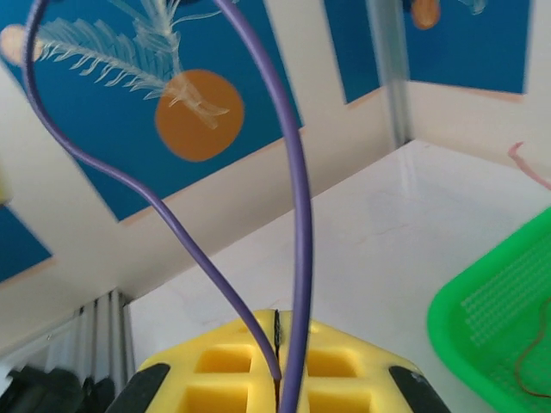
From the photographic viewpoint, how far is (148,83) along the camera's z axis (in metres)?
0.549

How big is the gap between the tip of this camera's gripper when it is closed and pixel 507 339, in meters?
0.377

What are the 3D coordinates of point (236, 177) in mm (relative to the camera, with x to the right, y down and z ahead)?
(-75, -58, 682)

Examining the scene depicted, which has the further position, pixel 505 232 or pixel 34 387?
pixel 505 232

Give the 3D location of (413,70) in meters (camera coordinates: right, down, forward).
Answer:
(0.290, -0.281, 0.696)

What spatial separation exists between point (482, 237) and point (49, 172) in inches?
26.59

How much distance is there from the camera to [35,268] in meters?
0.593

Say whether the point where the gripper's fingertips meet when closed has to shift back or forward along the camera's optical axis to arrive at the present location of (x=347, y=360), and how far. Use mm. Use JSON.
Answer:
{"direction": "back", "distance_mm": 23}

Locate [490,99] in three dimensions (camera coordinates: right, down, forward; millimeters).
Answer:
(371, -184, 574)

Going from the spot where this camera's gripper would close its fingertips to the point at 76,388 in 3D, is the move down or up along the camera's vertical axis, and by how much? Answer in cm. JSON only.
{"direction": "down", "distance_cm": 16.4}

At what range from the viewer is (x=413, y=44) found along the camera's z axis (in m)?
0.662

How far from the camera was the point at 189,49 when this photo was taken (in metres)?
0.555

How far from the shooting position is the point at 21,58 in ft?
1.578

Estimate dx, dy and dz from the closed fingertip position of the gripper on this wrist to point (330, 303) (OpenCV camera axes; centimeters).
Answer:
(7.9, 10.4, 38.6)

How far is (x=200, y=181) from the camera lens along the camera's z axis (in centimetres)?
65.3

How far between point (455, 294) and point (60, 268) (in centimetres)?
63.3

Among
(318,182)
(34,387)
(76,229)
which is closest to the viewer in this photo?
(34,387)

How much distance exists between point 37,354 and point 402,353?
60.5 centimetres

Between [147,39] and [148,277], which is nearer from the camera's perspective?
[147,39]

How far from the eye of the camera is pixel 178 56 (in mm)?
553

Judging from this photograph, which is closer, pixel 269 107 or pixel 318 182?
pixel 269 107

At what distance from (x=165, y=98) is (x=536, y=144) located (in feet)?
2.004

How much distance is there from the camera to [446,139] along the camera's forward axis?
70.4 centimetres

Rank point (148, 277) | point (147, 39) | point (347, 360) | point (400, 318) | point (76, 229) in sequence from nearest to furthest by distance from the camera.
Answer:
1. point (347, 360)
2. point (400, 318)
3. point (147, 39)
4. point (76, 229)
5. point (148, 277)

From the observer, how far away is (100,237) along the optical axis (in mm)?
618

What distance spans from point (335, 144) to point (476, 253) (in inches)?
14.94
